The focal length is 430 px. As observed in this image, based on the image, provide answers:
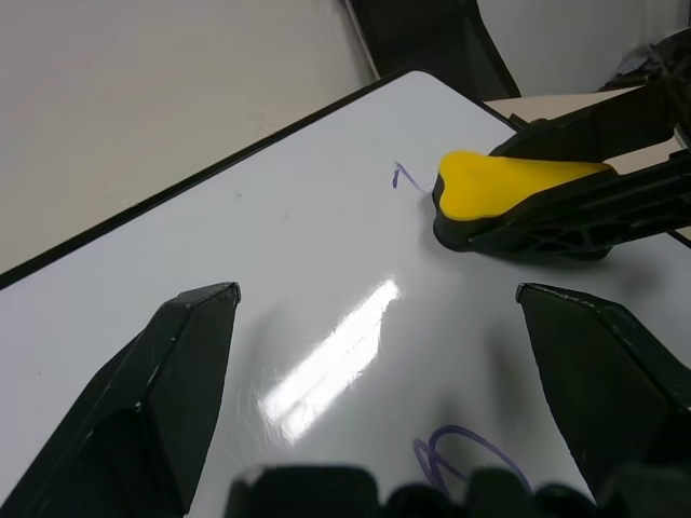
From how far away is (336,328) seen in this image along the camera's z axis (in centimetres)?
13.9

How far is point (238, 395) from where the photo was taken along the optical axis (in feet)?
0.40

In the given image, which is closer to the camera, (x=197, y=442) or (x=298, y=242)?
(x=197, y=442)

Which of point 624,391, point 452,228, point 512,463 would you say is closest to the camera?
point 624,391

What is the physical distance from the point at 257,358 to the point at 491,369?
0.07 m

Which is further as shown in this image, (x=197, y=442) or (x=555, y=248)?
(x=555, y=248)

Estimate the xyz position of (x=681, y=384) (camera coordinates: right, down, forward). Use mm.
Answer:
(49, 18, 61)

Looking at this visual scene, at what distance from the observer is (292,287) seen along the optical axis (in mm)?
146

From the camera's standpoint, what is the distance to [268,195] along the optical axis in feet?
0.55

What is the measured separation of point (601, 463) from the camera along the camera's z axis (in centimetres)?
7.3

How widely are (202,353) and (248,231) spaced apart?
0.08 metres

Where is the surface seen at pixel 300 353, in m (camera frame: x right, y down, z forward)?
(-0.014, 0.029, 0.131)

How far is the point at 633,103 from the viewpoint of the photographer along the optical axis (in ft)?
0.48

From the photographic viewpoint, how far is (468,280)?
0.532 feet

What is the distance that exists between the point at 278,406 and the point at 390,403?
32 millimetres

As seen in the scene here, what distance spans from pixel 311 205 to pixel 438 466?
0.10 meters

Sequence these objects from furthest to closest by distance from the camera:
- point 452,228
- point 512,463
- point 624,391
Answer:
point 452,228
point 512,463
point 624,391

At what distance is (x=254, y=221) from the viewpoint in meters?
0.16

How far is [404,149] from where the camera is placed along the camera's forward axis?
7.80 inches

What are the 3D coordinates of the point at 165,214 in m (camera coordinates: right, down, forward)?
(-0.065, -0.017, 0.153)

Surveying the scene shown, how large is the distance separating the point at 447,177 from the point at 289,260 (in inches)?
2.64

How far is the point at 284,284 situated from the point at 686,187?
0.12 meters
